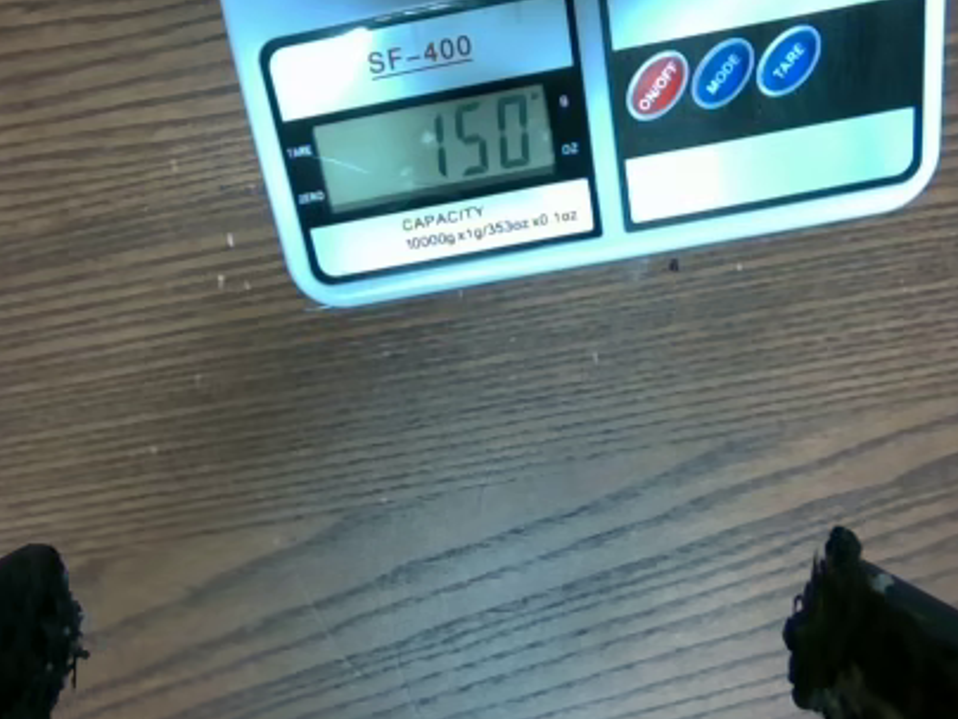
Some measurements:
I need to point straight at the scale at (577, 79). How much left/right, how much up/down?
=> Right: 2.8 cm; up: 4.5 cm.
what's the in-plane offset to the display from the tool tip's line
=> Left: 0.5 cm; up: 3.0 cm.
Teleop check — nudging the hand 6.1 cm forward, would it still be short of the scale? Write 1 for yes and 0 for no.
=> 1
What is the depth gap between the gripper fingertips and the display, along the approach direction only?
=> 10.2 cm.
